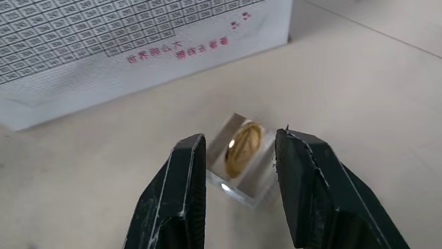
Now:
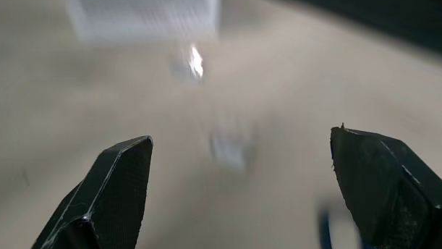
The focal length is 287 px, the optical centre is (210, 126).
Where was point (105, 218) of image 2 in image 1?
on the gripper
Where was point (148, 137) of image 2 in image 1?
on the gripper
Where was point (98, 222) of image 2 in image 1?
on the gripper
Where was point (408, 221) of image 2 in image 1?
on the gripper
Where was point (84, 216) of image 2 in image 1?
on the gripper
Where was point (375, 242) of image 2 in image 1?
on the gripper
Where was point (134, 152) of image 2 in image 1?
on the gripper
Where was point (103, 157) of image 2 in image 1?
on the gripper
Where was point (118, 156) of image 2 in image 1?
on the gripper
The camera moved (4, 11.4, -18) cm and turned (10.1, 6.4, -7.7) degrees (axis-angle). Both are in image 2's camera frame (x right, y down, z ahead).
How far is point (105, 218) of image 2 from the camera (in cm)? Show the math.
Same point in image 1: it moves with the camera, so can't triangulate
Depth ≈ 6.6 cm
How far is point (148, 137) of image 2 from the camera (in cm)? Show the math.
Same point in image 1: it moves with the camera, so can't triangulate
Depth ≈ 10.3 cm
